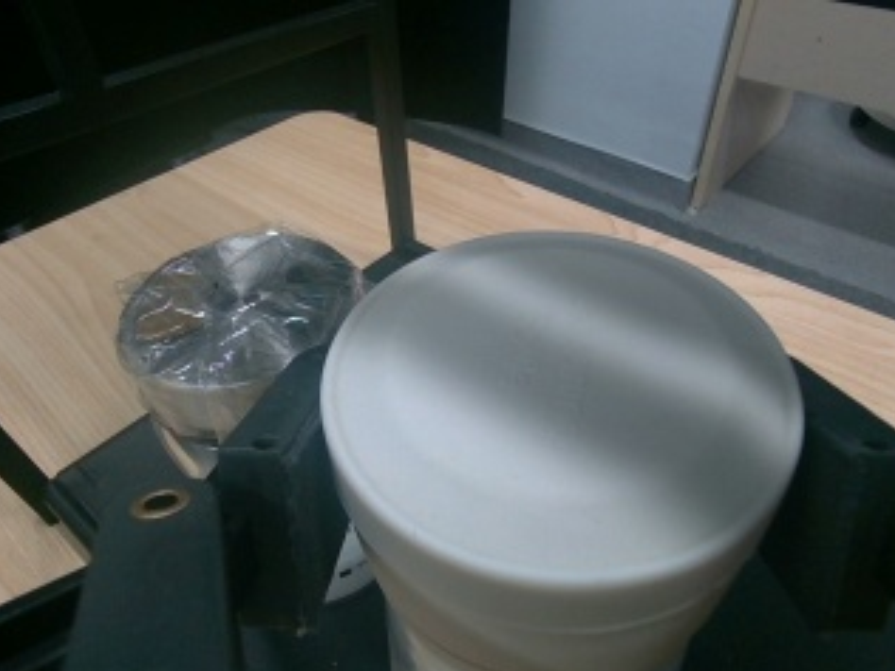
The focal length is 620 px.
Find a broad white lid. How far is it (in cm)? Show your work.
Pixel: (562, 400)
Edge pixels: (324, 410), (800, 410)
Size in the image = 800 - 324 = 476 px
Real size ≈ 5.8 cm
Depth = focal length · real size / size in the image = 620 · 5.8 / 476 = 7.6 cm
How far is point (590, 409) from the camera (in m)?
0.076
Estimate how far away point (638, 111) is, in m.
1.546
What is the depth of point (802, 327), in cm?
31.6
